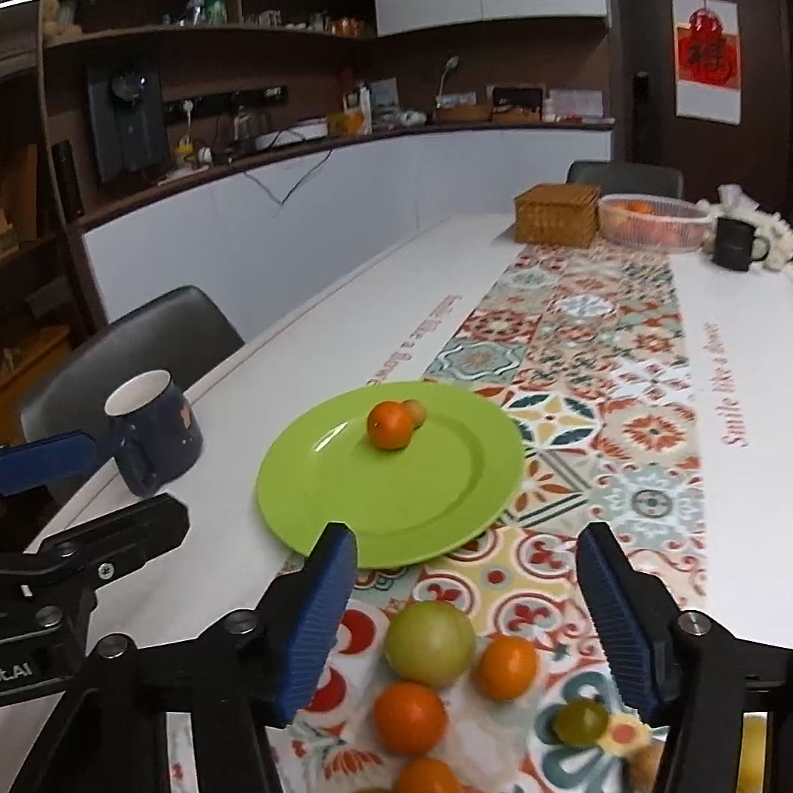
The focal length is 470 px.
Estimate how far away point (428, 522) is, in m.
0.326
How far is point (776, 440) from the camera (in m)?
0.374
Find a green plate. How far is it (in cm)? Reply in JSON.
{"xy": [411, 505], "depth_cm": 34.4}
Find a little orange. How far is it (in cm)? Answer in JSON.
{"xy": [407, 713], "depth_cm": 18.7}
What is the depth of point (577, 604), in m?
0.269
